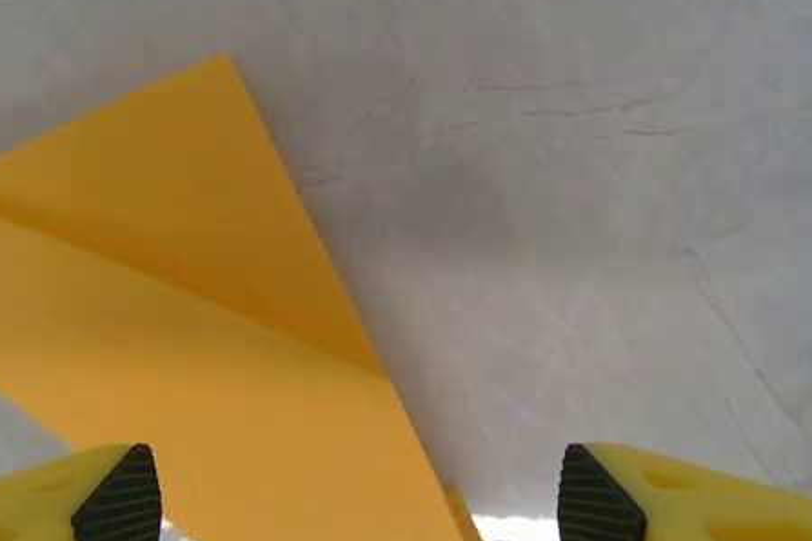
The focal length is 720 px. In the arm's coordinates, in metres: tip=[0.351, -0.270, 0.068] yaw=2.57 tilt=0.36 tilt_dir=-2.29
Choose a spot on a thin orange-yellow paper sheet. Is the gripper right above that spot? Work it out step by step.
Thin orange-yellow paper sheet: pixel (129, 273)
Going straight down, the gripper lands at: (344, 387)
Error right in the picture ≈ -0.038 m
Error up in the picture ≈ 0.022 m
Picture right, in the arm's axes = (cos(yaw), sin(yaw)) = (cos(2.57), sin(2.57)) = (-0.841, 0.541)
Picture up, in the arm's axes = (-sin(yaw), cos(yaw)) = (-0.541, -0.841)
Move = error right × picture right + error up × picture up = -0.038 × (-0.841, 0.541) + 0.022 × (-0.541, -0.841) = (0.020, -0.039) m
Goal = tip + move = (0.351, -0.270) + (0.020, -0.039) = (0.371, -0.309) m
Distance to move = √(0.020² + (-0.039)²) = 0.044 m
Lined up (within 0.02 m)? 0.044 ≥ 0.02, so no
